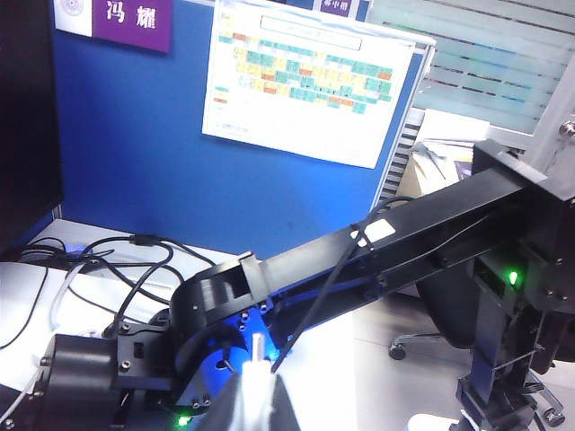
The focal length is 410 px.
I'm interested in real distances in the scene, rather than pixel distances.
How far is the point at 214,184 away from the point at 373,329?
1.238 m

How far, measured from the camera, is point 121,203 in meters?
0.769

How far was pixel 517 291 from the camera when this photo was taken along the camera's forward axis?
0.954 feet

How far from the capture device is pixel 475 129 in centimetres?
191.6

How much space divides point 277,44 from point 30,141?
0.350 metres

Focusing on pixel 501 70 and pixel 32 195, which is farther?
pixel 501 70

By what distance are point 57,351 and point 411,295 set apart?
1892 millimetres

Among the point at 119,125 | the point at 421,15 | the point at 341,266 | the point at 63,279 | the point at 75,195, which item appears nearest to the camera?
the point at 341,266

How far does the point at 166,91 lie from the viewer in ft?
2.134

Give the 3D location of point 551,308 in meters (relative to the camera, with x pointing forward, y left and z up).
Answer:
(0.291, -0.182, -0.065)

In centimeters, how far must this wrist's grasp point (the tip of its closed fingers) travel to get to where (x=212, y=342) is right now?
14.9

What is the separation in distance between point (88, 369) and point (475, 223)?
25.7 centimetres

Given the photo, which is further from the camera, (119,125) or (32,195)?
(119,125)

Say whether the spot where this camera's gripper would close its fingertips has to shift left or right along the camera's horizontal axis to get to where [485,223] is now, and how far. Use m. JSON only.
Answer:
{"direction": "right", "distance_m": 0.140}

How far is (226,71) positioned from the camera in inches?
24.52

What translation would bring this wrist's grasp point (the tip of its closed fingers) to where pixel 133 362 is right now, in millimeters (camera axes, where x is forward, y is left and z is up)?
(147, 86, -48)

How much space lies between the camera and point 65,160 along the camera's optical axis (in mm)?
736

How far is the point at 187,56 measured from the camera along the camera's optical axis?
0.620 meters

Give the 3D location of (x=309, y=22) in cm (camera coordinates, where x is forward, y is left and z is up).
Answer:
(58.6, -2.0, 27.7)

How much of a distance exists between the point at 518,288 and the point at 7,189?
47.6cm

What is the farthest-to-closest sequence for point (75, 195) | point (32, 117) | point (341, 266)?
point (75, 195) > point (32, 117) > point (341, 266)

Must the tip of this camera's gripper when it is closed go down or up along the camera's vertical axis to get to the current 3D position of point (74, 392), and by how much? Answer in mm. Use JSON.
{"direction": "down", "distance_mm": 59}

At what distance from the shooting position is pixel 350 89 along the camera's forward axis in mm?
630

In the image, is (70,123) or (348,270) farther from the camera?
(70,123)

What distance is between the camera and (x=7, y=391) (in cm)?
44.4

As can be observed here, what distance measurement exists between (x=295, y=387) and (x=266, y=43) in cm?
48.7

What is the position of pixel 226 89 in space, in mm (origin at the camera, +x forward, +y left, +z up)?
(636, 106, 198)
